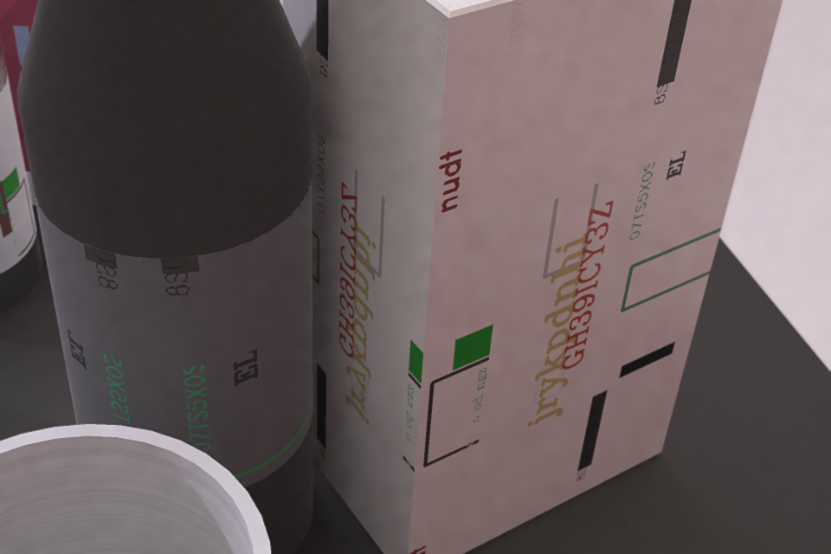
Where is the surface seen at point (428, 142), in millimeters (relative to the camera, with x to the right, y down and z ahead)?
(3, -26, 241)

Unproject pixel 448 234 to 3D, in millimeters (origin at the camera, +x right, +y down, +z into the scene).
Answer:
(7, -9, 255)

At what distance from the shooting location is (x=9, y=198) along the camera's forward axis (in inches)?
15.11

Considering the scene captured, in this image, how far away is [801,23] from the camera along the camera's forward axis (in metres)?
2.559

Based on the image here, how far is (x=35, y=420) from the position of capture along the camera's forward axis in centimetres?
36.7

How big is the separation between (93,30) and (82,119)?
17 mm

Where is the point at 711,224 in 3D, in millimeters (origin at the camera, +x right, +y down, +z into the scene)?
(75, -13, 310)

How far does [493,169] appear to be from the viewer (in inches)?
9.88

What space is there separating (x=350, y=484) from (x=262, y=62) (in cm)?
14.2

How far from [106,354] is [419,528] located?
95 mm

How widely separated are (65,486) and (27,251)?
0.180 meters

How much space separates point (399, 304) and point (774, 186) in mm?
1940

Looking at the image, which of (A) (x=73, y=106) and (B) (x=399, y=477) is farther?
(B) (x=399, y=477)

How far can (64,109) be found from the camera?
23.4 cm

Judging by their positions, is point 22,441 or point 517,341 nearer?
point 22,441

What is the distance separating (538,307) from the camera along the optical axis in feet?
0.947

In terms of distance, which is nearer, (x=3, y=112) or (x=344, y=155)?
(x=344, y=155)

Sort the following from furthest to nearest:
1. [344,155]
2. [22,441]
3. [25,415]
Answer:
1. [25,415]
2. [344,155]
3. [22,441]

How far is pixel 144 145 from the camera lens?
0.232 m

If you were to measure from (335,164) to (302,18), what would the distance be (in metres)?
0.033

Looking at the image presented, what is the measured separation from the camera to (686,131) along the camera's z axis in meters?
0.281

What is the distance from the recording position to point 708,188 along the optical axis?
0.984 feet

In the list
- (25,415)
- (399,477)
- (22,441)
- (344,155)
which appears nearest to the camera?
(22,441)
